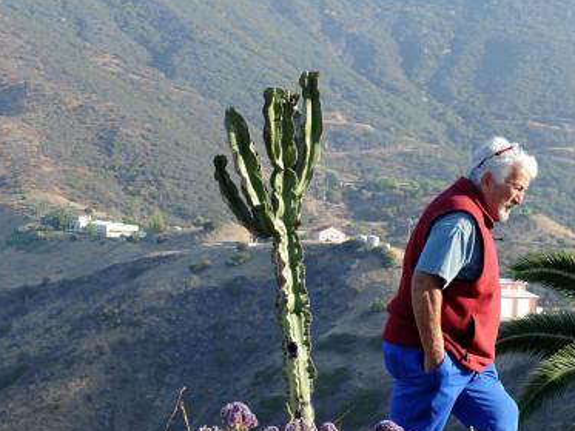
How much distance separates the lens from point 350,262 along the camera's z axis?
52.7 meters

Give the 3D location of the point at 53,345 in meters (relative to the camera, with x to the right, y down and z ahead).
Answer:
(-9.36, 5.20, 46.73)

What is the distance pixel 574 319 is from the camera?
8.38 m

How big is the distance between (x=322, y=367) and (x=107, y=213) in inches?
1456

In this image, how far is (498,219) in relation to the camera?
4984 millimetres

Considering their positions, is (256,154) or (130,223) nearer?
(256,154)

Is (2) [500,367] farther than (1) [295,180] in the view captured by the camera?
Yes

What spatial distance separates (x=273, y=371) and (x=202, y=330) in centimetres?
709

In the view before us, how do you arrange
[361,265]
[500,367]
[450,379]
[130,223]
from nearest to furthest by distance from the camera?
[450,379], [500,367], [361,265], [130,223]

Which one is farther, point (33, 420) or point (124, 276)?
point (124, 276)

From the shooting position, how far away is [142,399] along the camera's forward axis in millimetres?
41811

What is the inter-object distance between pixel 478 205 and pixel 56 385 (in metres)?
38.3

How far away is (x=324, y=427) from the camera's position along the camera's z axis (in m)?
4.51

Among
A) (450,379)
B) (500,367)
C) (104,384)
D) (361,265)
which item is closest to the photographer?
(450,379)

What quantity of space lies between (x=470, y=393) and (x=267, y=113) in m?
2.52

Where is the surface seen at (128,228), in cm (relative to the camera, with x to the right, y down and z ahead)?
(-928, 77, 6834)

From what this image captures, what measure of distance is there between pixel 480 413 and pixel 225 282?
4659cm

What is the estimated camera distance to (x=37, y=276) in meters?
57.7

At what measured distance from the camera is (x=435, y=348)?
15.2 ft

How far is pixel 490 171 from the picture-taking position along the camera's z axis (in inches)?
192

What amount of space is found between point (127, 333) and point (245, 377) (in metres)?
6.78

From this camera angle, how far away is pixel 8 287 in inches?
2265

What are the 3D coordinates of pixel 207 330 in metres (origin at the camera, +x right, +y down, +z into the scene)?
(-3.25, 4.62, 47.55)
